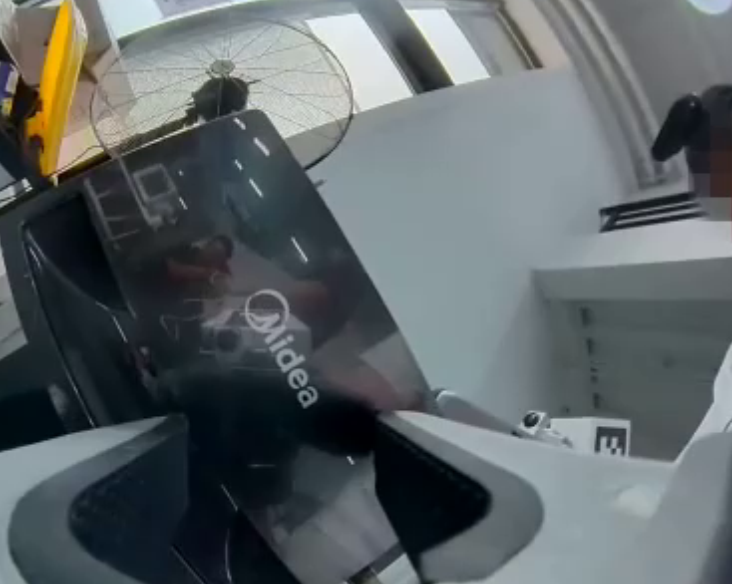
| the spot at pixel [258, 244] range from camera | 9.8 cm |
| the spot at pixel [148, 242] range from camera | 8.4 cm |
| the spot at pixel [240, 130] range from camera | 10.1 cm |
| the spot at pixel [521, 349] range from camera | 179.5 cm |
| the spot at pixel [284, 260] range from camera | 10.0 cm |
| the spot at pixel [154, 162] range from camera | 8.5 cm |
